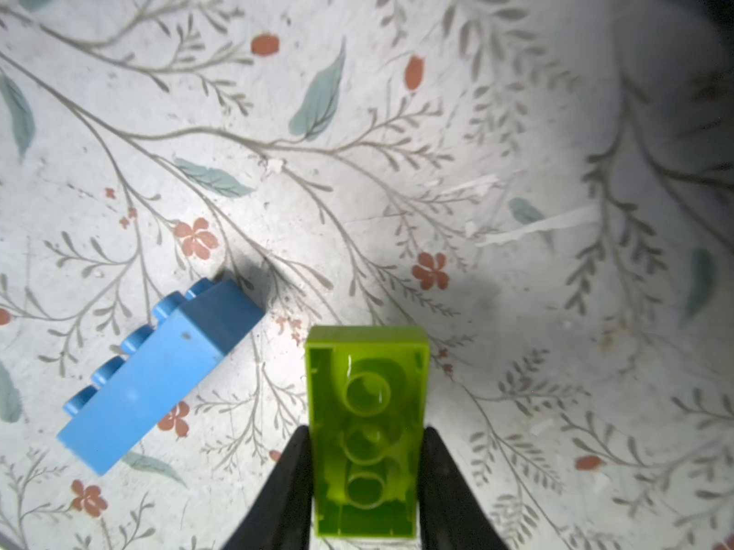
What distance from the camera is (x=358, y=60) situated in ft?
0.330

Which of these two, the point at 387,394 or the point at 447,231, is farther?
the point at 447,231

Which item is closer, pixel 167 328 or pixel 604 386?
pixel 167 328

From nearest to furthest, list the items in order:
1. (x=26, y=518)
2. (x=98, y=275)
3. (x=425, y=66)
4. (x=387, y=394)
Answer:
(x=387, y=394), (x=425, y=66), (x=98, y=275), (x=26, y=518)

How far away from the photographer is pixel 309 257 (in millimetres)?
116

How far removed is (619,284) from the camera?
0.113m

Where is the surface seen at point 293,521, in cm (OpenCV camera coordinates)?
(-1.6, 5.1, 7.0)

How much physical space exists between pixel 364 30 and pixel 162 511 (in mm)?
206

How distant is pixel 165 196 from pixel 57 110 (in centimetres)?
4.5

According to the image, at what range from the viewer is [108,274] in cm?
12.1

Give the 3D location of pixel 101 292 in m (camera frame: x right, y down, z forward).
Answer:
(-0.104, 0.006, 0.123)

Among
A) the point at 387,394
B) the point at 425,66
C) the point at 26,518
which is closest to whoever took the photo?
the point at 387,394

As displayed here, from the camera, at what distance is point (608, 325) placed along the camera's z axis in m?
0.116

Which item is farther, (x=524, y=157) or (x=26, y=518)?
(x=26, y=518)

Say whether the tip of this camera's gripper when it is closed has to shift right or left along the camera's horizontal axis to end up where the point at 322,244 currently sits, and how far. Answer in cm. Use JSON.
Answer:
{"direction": "left", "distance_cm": 1.8}

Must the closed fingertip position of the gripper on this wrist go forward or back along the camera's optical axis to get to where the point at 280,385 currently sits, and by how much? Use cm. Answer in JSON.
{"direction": "forward", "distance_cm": 3.2}

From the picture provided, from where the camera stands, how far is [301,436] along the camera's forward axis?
8.8cm

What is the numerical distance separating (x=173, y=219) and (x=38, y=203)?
0.168 feet

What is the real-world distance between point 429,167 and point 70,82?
0.127m

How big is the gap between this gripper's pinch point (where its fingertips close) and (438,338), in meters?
0.045

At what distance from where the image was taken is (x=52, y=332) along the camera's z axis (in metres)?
0.128

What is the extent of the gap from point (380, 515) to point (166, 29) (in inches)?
6.19

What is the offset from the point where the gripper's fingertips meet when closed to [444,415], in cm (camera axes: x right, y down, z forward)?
(3.0, 0.5, 3.2)

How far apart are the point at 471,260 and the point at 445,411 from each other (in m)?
0.060

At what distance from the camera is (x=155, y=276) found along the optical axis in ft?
0.394

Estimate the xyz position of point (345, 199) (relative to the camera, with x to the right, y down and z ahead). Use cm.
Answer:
(-0.8, -2.5, 11.1)

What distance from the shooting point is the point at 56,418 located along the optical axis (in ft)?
0.450
